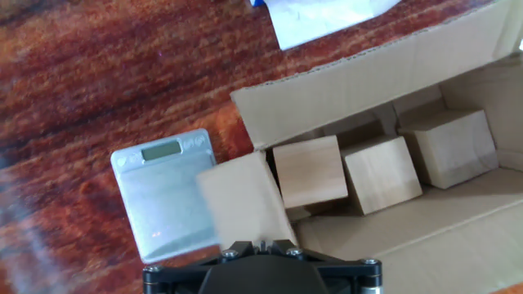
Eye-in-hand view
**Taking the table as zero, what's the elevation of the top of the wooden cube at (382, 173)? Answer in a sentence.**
It reaches 6.3 cm.

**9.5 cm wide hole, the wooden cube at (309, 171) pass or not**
yes

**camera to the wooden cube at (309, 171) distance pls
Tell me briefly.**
Roughly 34.4 cm.

